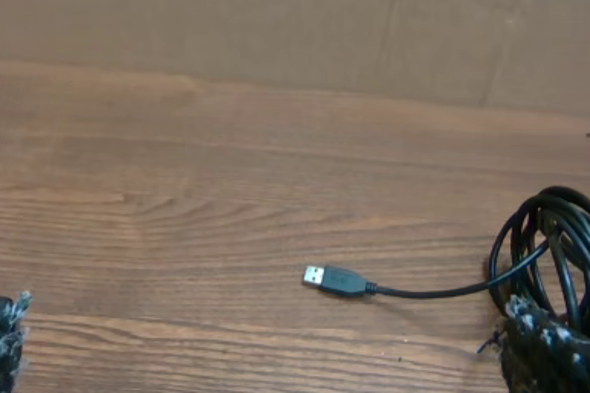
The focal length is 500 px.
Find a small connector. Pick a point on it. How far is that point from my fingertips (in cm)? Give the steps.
Where the fingertips would meet: at (263, 328), depth: about 9.5 cm
Small connector: at (340, 282), depth: about 32.8 cm
Ahead = object depth - fingertip depth = 32.8 - 9.5 = 23.3 cm
Right of the fingertips: about 4.8 cm
Down from the fingertips: about 5.2 cm
Distance = sqrt(ahead^2 + right^2 + down^2) = sqrt(23.3^2 + 4.8^2 + 5.2^2) = 24.4 cm
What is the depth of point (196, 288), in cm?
32.2
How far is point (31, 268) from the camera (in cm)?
32.1
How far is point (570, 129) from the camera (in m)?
0.602
